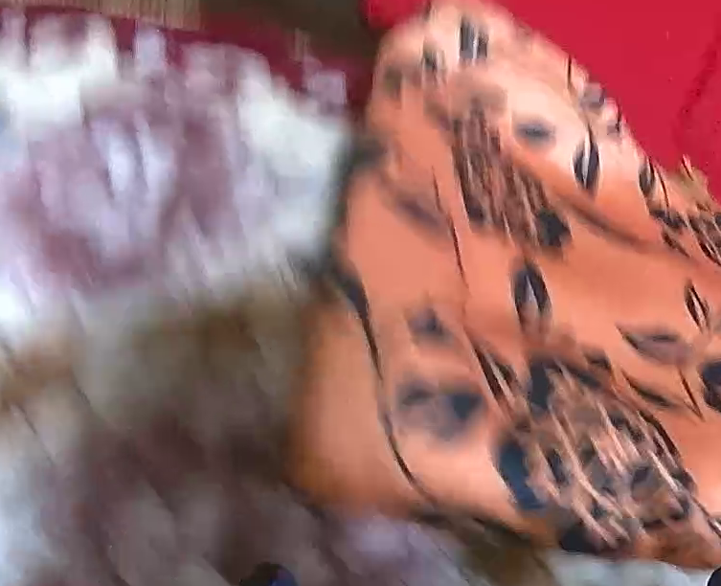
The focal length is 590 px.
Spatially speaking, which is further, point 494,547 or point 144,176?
point 144,176

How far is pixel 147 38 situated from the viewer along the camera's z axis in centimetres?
30.1

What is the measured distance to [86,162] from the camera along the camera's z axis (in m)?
0.233

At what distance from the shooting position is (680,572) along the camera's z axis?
0.189m

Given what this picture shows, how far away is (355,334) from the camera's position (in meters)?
0.172

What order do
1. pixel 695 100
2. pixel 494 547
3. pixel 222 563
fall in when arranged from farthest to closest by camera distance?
pixel 695 100 > pixel 494 547 > pixel 222 563

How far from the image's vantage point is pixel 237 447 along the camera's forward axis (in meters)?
0.172

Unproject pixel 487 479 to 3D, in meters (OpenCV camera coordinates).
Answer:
(0.035, 0.052, 0.156)

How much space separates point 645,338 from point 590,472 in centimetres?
6.9

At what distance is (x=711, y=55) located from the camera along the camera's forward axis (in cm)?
34.9

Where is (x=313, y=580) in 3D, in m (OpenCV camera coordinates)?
(-0.016, 0.079, 0.151)

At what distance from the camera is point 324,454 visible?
16.1cm

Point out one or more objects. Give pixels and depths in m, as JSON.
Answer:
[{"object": "folded orange floral garment", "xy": [594, 367], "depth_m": 0.187}, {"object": "floral blanket", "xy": [49, 287], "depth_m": 0.193}]

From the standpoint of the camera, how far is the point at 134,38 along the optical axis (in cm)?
29.8

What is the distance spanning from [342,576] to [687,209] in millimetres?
281

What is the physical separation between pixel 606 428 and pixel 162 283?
159 millimetres

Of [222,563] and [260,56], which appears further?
[260,56]
